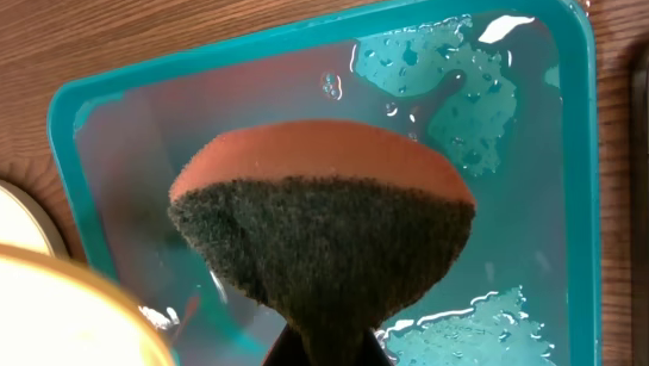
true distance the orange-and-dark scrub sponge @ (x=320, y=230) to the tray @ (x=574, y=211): 9 inches
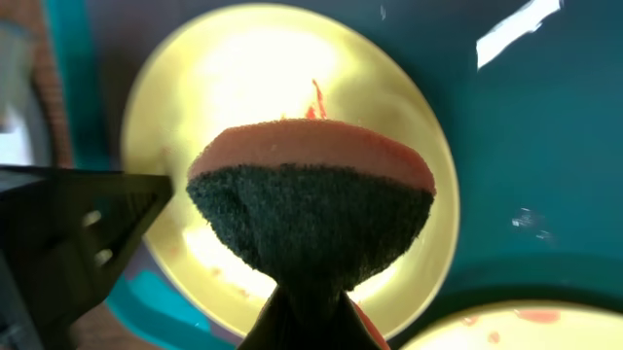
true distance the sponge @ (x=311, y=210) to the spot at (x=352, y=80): 4 inches
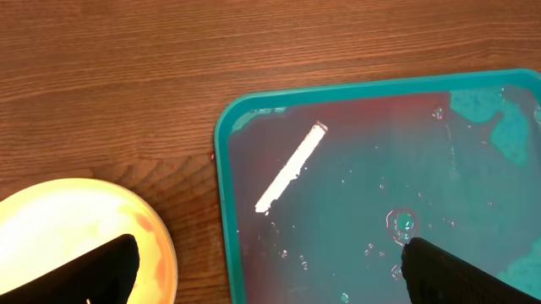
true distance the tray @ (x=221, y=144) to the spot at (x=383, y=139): 7 inches
